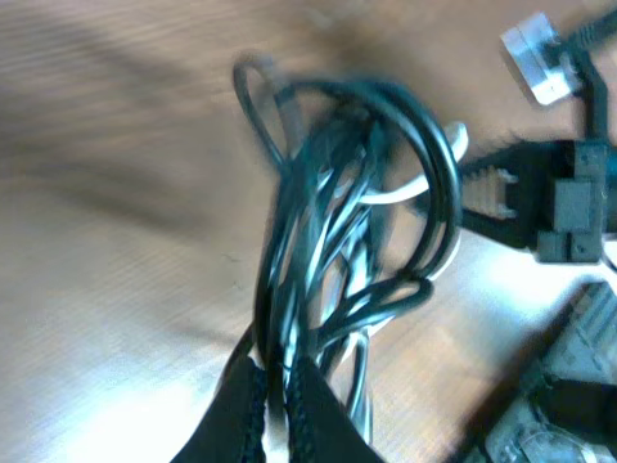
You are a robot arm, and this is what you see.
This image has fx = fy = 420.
**Please report the distance between the lens and the spot at pixel (487, 320).**
approx. 46.4 cm

**What's the depth to the spot at pixel (112, 419)?**
approx. 27.2 cm

**Tell me the distance from the viewpoint to the spot at pixel (187, 364).**
approx. 30.3 cm

